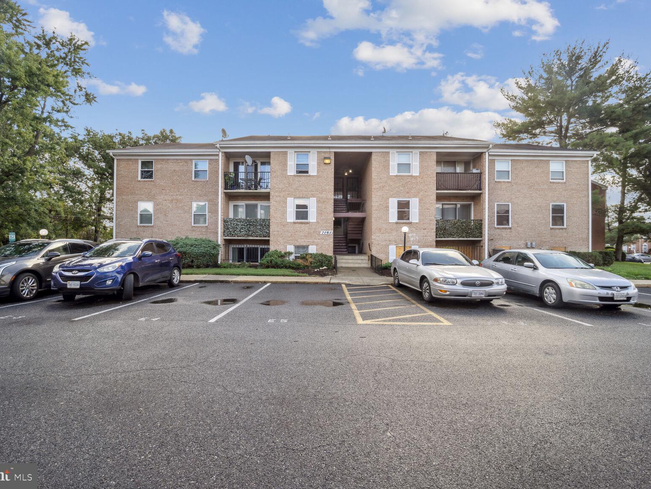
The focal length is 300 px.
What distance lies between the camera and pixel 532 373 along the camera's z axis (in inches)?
150

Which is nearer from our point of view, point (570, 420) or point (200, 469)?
point (200, 469)

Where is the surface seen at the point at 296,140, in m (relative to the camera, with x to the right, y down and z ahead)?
(-1.90, -6.77, 19.57)

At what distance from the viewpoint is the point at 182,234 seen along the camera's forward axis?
62.2 feet

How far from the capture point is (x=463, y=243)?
19.6m

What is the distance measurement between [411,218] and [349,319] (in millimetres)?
12452

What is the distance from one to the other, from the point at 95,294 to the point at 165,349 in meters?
5.53

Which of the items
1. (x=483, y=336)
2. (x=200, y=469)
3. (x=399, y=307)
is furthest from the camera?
(x=399, y=307)

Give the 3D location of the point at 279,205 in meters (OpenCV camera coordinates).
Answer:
(-2.75, -2.35, 17.89)

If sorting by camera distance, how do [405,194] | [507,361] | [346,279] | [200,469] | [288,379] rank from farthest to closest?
1. [405,194]
2. [346,279]
3. [507,361]
4. [288,379]
5. [200,469]

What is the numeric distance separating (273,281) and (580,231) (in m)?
19.6

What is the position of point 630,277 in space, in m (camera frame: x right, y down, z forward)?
(14.27, 1.53, 14.11)

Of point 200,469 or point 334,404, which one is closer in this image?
point 200,469

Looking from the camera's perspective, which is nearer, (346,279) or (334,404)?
(334,404)

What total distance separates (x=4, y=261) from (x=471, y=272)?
12.6 meters

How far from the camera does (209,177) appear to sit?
19.1m

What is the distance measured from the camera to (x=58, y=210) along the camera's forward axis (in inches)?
911

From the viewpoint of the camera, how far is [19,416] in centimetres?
272

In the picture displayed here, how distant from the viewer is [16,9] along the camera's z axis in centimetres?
1479

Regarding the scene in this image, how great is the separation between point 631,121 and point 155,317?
1304 inches

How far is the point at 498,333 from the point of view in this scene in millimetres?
5664

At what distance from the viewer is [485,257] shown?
18.0 metres

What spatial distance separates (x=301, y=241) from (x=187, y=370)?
14.1 meters
